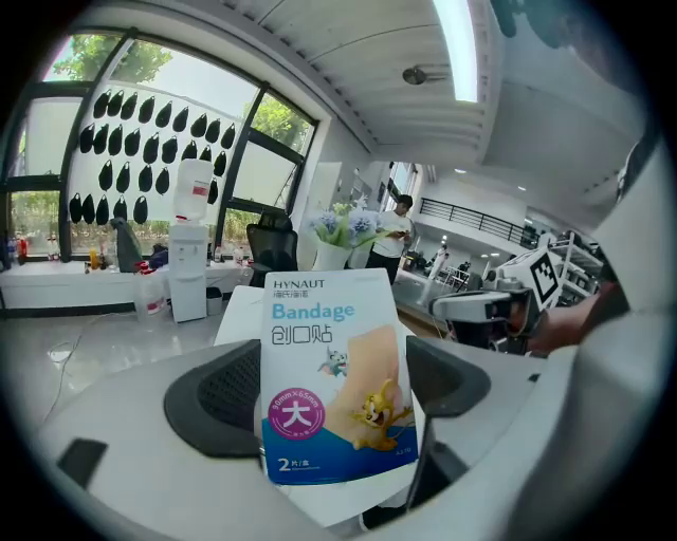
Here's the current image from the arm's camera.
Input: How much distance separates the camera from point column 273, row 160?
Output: Roughly 1.8 meters
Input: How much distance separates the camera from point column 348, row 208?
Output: Roughly 0.3 meters
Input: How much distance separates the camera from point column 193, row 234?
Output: Roughly 1.0 meters
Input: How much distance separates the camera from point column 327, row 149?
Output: Roughly 2.0 meters
